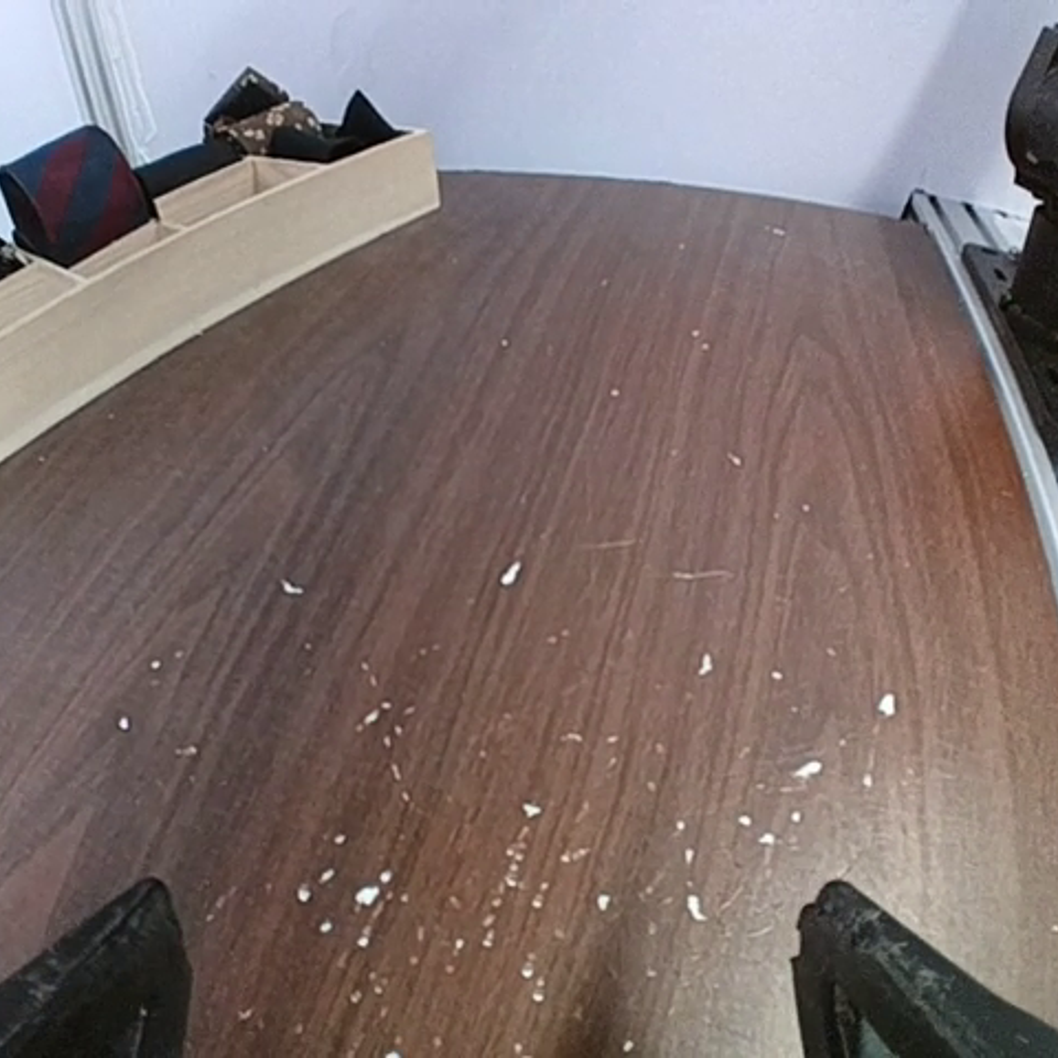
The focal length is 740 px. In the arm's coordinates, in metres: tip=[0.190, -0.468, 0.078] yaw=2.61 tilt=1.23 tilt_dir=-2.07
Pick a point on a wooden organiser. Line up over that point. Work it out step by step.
Wooden organiser: pixel (36, 347)
Where the gripper would land: (512, 1016)
Gap right in the picture ≈ -0.208 m
Gap up in the picture ≈ 0.236 m
Picture right, in the arm's axes = (cos(yaw), sin(yaw)) = (cos(2.61), sin(2.61)) = (-0.862, 0.507)
Picture up, in the arm's axes = (-sin(yaw), cos(yaw)) = (-0.507, -0.862)
Move = gap right × picture right + gap up × picture up = -0.208 × (-0.862, 0.507) + 0.236 × (-0.507, -0.862) = (0.060, -0.309) m
Target = tip + move = (0.190, -0.468) + (0.060, -0.309) = (0.250, -0.777) m
Distance to move = √(0.060² + (-0.309)²) = 0.315 m
Lined up to begin with (within 0.02 m)? 0.315 ≥ 0.02, so no
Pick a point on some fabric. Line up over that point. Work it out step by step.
Fabric: pixel (76, 197)
Where the gripper would land: (512, 1016)
Gap right in the picture ≈ -0.227 m
Gap up in the picture ≈ 0.340 m
Picture right, in the arm's axes = (cos(yaw), sin(yaw)) = (cos(2.61), sin(2.61)) = (-0.862, 0.507)
Picture up, in the arm's axes = (-sin(yaw), cos(yaw)) = (-0.507, -0.862)
Move = gap right × picture right + gap up × picture up = -0.227 × (-0.862, 0.507) + 0.340 × (-0.507, -0.862) = (0.023, -0.408) m
Target = tip + move = (0.190, -0.468) + (0.023, -0.408) = (0.213, -0.876) m
Distance to move = √(0.023² + (-0.408)²) = 0.409 m
Lined up to begin with (within 0.02 m)? 0.409 ≥ 0.02, so no
